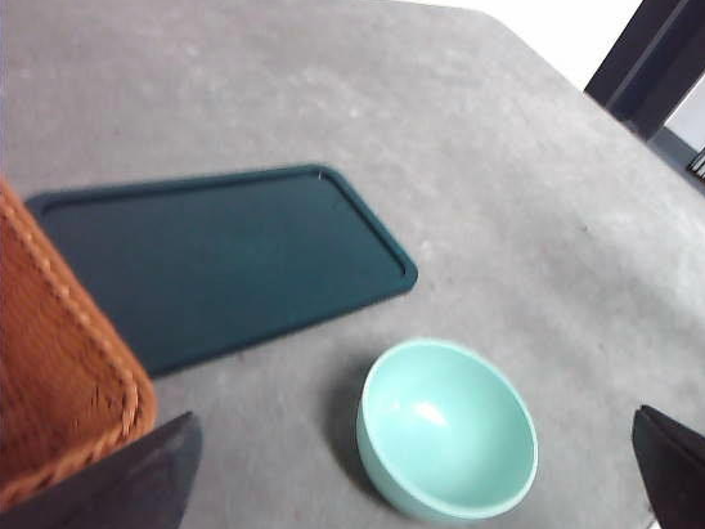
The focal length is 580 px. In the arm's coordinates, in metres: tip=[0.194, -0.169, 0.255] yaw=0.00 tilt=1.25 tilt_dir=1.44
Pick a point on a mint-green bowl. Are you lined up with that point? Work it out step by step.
Mint-green bowl: pixel (448, 429)
Spot straight below the gripper: below the picture
Offset right in the picture: about 0.106 m
Offset up in the picture: about 0.174 m
Picture right, in the arm's axes = (cos(yaw), sin(yaw)) = (cos(0.00), sin(0.00)) = (1.000, 0.000)
Picture up, in the arm's axes = (-sin(yaw), cos(yaw)) = (0.000, 1.000)
Move = offset right * picture right + offset up * picture up = 0.106 * (1.000, 0.000) + 0.174 * (0.000, 1.000) = (0.106, 0.174) m
New position = tip + move = (0.194, -0.169) + (0.106, 0.174) = (0.300, 0.005) m
Distance to move = sqrt(0.106^2 + 0.174^2) = 0.204 m
Lined up (within 0.02 m)? 0.204 >= 0.02, so no
